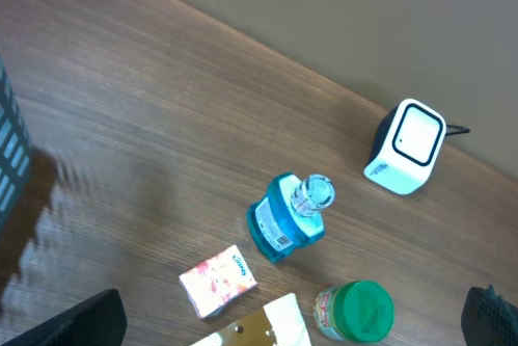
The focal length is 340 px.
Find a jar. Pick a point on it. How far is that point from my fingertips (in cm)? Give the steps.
Where the fingertips would meet: pixel (292, 306), depth ≈ 9.5 cm
Jar: pixel (353, 312), depth ≈ 36.4 cm
Forward = object depth - fingertip depth = 36.4 - 9.5 = 26.9 cm
Right of the fingertips ≈ 6.4 cm
Down from the fingertips ≈ 10.1 cm
Distance = sqrt(forward^2 + right^2 + down^2) = sqrt(26.9^2 + 6.4^2 + 10.1^2) = 29.4 cm
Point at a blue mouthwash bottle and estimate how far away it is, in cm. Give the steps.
Location: (287, 228)
Edge pixels: (275, 179), (310, 244)
Size in the image = sqrt((310 - 275)^2 + (244 - 179)^2) = 74 px
Real size ≈ 7.3 cm
Distance = focal length * real size / size in the image = 340 * 7.3 / 74 = 33.5 cm
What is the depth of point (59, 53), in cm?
43.4
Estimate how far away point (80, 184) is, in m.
0.388
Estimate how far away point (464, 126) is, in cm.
60.7
